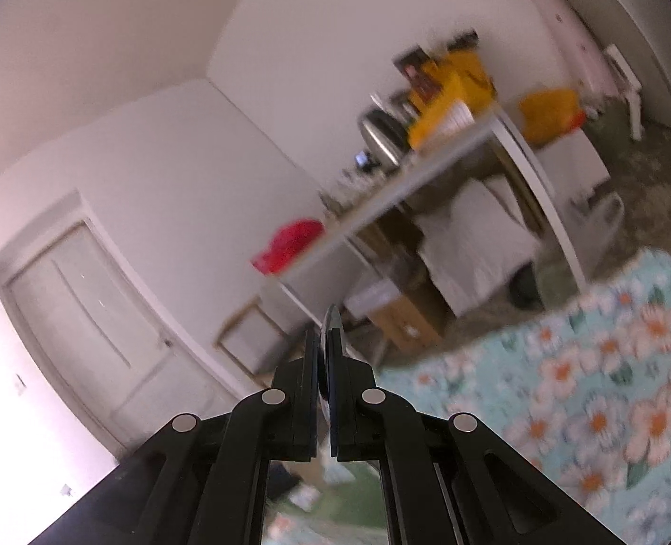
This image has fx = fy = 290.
Input: the depth at the point at (409,27), in m? Tell me briefly.
Output: Maybe 1.28 m.
Input: Estimate depth: the point at (199,449). In m, please. Tell me briefly.
Output: Maybe 0.06 m.
Input: Less than 0.7 m from the camera: is that where the point at (162,72) is?
Output: no
Input: Guess how far the point at (340,192) is from the lens. In m, please. Tell me briefly.
Output: Approximately 0.92 m.
